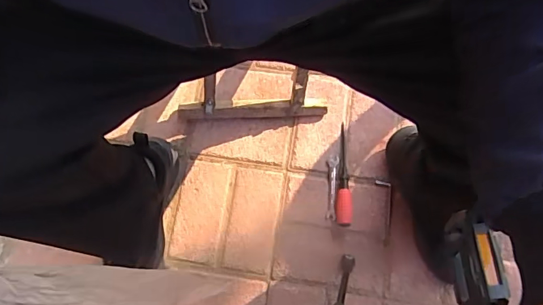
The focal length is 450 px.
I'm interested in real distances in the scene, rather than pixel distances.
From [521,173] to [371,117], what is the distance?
0.612 meters

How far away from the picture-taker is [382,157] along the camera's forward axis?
845 mm

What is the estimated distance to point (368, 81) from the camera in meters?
0.461

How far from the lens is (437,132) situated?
0.436 m

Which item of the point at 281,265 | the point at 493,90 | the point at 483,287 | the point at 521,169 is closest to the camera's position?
the point at 521,169

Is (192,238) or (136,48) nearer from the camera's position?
(136,48)

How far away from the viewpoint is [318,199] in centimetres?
83.9

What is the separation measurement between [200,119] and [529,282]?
0.685 m

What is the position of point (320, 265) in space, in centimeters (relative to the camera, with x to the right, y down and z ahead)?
(8.8, 20.3, 80.8)

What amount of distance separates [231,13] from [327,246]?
61.1 centimetres

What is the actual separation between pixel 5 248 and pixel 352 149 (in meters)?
0.673

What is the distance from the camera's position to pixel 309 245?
0.820m

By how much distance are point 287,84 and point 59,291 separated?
2.043 feet

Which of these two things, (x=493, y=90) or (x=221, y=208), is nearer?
(x=493, y=90)

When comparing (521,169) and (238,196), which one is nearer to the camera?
(521,169)

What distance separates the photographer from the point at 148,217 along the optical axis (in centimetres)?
73.6

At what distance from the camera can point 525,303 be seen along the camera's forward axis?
0.270 m

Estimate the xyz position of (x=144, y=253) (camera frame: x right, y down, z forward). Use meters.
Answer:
(-0.208, 0.166, 0.737)

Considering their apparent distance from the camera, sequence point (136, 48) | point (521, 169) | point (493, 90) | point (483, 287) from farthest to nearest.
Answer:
point (136, 48) → point (483, 287) → point (493, 90) → point (521, 169)

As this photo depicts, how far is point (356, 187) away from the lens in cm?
83.2

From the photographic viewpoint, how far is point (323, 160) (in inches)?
33.61

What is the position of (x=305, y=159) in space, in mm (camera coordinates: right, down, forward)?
(65, 13, 856)

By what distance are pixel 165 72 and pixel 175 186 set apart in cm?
37.3
